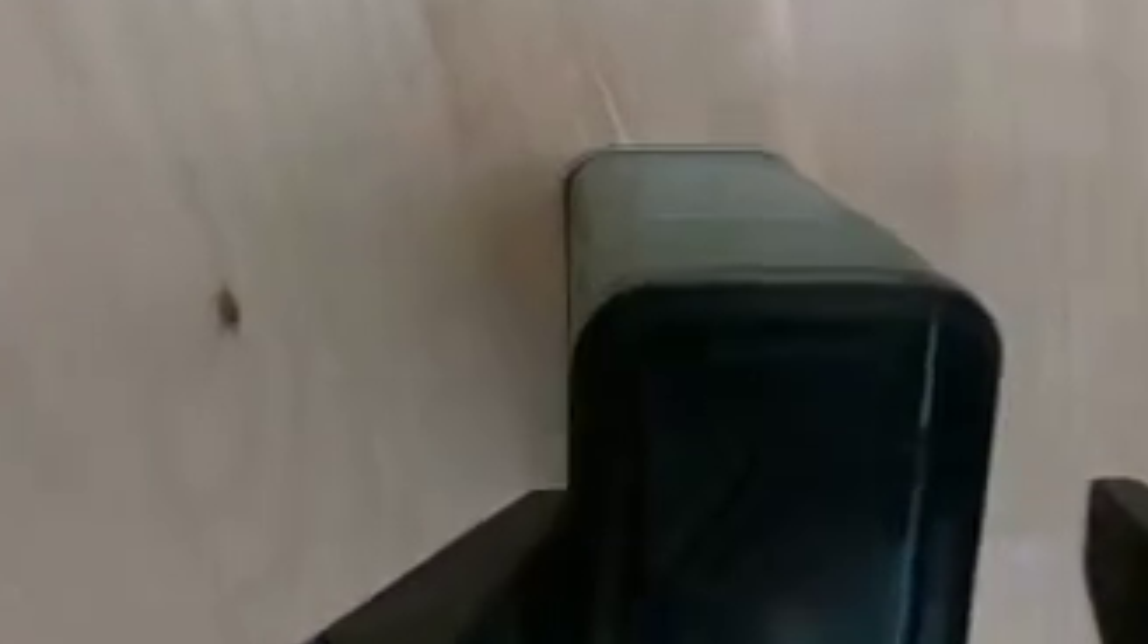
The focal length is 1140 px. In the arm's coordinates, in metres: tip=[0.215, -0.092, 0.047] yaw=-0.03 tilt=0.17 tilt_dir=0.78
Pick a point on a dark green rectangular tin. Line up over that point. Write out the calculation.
Dark green rectangular tin: at (778, 596)
Going straight down, the gripper lands at: (821, 539)
Gap right in the image ≈ -0.008 m
Gap up in the image ≈ 0.006 m, ignoring height (the point only appears below the landing spot because of the viewpoint)
Image right, in the arm's axes = (cos(yaw), sin(yaw)) = (cos(-0.03), sin(-0.03)) = (1.000, -0.030)
Image up, in the arm's axes = (-sin(yaw), cos(yaw)) = (0.030, 1.000)
Move = gap right × image right + gap up × image up = -0.008 × (1.000, -0.030) + 0.006 × (0.030, 1.000) = (-0.008, 0.006) m
Goal = tip + move = (0.215, -0.092) + (-0.008, 0.006) = (0.207, -0.086) m
Distance to move = √((-0.008)² + 0.006²) = 0.010 m
Already lined up (within 0.02 m)? 0.010 < 0.02, so yes
